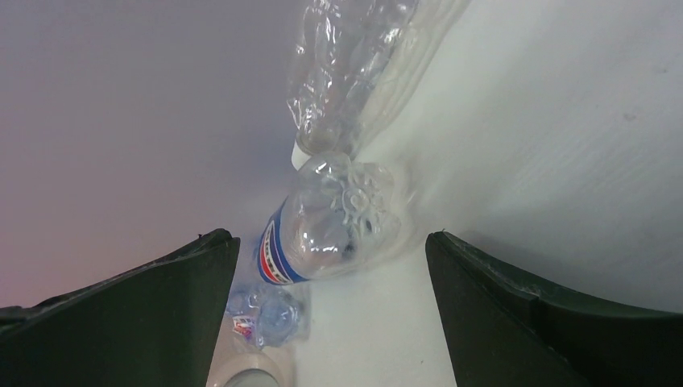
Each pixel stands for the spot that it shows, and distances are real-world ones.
A straight line from pixel (399, 270) to pixel (113, 264) would be 30.9 centimeters long.
The distance from the camera to pixel (220, 63) is 21.8 centimeters.
In this photo, of pixel (399, 270) and pixel (279, 204), the one closer to the camera is pixel (399, 270).
Along the camera's viewing axis, pixel (113, 264) is 34.9 centimeters out.
